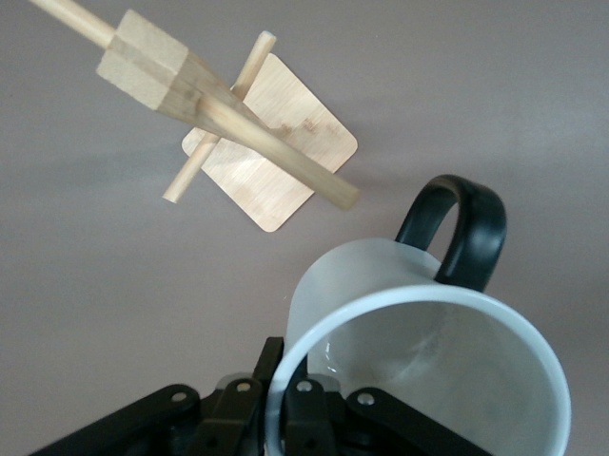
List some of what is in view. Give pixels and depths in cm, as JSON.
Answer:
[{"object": "cup", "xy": [427, 380], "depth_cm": 18.8}, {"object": "rack", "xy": [258, 142], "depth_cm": 14.7}]

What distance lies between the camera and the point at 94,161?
47.0cm

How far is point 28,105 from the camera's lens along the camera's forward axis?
0.46 m

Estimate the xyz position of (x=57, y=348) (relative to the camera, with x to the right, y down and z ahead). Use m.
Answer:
(-0.349, 0.162, 0.510)

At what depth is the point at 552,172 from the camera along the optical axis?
45.6 cm

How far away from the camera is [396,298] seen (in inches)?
4.28

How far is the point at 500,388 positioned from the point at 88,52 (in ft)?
1.78

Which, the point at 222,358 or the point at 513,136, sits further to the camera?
the point at 222,358

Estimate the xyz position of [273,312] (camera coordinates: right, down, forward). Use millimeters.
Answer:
(-45, 107, 493)

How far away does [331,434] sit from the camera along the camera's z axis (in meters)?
0.09

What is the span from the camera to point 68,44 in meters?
0.45

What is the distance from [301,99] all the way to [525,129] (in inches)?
10.94

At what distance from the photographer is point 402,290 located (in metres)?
0.11

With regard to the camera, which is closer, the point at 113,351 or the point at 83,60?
the point at 83,60

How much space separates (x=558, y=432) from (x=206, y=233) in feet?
1.39

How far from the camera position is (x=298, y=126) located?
1.462ft

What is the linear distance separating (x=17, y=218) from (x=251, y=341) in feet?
1.15

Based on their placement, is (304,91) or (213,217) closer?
(304,91)
